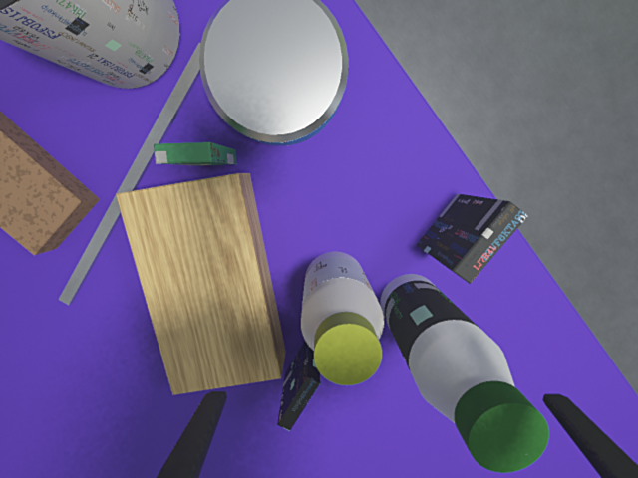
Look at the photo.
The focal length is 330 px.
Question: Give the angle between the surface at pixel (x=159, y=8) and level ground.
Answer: 90°

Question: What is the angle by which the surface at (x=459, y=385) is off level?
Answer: 71°

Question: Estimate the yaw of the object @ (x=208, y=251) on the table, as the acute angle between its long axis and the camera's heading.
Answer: 6°

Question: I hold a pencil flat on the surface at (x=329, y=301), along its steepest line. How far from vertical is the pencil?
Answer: 24°

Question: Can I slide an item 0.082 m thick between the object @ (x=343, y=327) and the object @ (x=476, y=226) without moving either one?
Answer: No

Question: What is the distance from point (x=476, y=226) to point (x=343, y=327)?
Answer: 0.098 m

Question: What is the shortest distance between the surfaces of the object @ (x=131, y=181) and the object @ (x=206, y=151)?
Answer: 0.020 m

